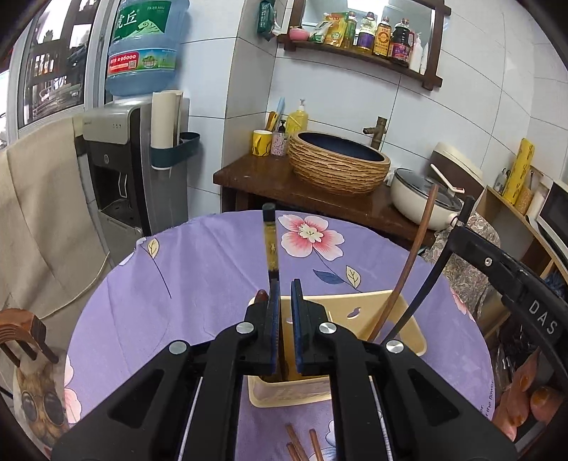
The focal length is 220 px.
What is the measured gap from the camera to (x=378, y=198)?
763 millimetres

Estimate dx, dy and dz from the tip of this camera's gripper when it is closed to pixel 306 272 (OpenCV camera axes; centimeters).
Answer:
(4.3, 4.5, 26.9)

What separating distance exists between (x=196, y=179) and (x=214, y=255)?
54.7 centimetres

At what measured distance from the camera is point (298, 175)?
760mm

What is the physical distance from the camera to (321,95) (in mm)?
876

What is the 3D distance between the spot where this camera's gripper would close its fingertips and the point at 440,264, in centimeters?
12.0

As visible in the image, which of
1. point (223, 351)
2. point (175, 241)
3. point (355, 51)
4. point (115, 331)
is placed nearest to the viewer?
point (223, 351)

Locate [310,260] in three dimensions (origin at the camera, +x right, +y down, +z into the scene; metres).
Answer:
(0.052, 0.061, 0.427)

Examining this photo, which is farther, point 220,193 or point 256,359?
point 220,193

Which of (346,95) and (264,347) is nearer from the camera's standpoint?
(264,347)

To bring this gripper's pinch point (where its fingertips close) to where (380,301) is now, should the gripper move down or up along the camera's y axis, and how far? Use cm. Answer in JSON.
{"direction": "down", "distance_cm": 3.5}

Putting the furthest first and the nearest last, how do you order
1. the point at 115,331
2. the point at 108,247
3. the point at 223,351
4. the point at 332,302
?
1. the point at 108,247
2. the point at 115,331
3. the point at 332,302
4. the point at 223,351

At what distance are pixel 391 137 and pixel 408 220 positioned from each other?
47.1 cm

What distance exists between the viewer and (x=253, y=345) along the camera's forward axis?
0.074 m

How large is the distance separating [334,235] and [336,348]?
457 millimetres

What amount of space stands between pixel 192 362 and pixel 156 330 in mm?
255

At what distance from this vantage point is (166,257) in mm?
360

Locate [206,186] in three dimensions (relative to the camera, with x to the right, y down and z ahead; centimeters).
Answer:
(-31.0, -17.2, 82.7)

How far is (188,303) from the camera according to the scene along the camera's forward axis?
11.81 inches

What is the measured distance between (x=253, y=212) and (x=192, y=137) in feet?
1.325

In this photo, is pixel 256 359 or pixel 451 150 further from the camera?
pixel 451 150

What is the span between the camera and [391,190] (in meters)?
0.693

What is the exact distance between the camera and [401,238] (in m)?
0.657

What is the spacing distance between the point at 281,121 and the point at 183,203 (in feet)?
1.824

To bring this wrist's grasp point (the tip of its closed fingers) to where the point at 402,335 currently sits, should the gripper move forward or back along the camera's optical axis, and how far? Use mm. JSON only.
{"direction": "forward", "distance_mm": 35}

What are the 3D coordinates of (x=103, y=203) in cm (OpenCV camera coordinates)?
(-73.9, -10.7, 66.2)

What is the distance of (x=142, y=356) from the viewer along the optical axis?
0.211 metres
